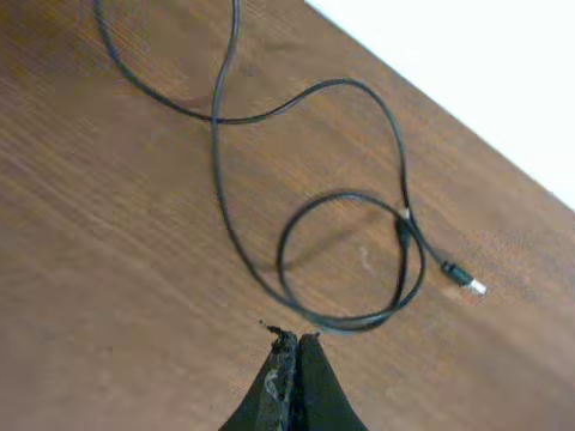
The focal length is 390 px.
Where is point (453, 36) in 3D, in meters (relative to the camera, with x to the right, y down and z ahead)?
(0.123, -0.132, 0.280)

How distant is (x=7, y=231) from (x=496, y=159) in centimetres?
36.5

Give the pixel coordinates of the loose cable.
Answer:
[217,144]

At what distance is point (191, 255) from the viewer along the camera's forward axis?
247 millimetres

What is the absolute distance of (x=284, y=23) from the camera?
0.308 meters

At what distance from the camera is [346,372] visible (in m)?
0.255

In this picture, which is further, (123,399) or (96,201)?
(96,201)

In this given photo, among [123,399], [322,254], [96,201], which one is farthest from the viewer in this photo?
[322,254]

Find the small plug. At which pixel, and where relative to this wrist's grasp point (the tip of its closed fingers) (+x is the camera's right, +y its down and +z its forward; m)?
(462, 278), offset (0.132, 0.015, 0.197)

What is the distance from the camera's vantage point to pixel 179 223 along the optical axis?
0.818ft

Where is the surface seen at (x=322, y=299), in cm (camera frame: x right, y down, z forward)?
(2.4, 5.7, 26.2)

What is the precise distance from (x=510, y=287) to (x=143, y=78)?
32.0cm

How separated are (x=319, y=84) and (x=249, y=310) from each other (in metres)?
0.178

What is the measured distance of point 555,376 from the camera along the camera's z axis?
29.9 cm

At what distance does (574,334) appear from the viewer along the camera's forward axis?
0.314 m

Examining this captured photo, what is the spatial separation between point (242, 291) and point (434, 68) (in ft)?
0.760

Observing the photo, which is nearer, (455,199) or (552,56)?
(552,56)

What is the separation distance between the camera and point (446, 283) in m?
0.291

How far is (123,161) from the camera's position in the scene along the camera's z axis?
0.818 feet
